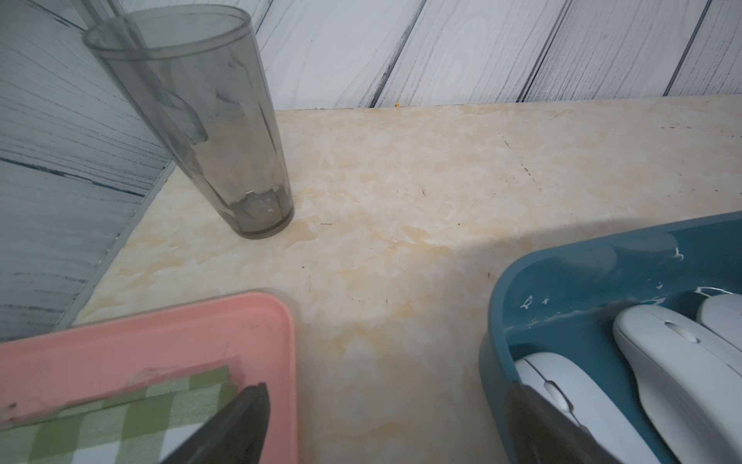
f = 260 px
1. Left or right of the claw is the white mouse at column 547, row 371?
Right
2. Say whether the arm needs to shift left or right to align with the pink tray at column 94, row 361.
Left
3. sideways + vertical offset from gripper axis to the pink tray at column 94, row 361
Left 0.183 m, then down 0.051 m
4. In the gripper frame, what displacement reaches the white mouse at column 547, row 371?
Right 0.094 m, then down 0.036 m, then forward 0.035 m
